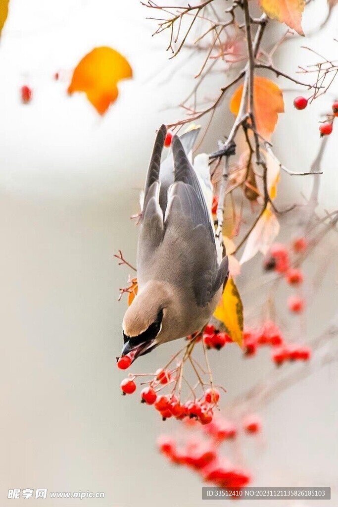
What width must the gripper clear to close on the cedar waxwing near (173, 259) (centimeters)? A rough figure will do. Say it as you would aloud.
Five centimetres

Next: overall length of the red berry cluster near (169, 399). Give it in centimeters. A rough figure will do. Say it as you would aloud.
Seven centimetres

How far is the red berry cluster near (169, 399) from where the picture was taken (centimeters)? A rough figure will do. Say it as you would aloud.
Forty-eight centimetres

